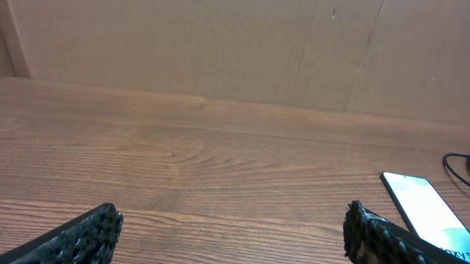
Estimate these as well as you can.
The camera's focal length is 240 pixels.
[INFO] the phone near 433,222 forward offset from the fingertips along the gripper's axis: 0.16 meters.
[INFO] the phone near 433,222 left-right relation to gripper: Right.
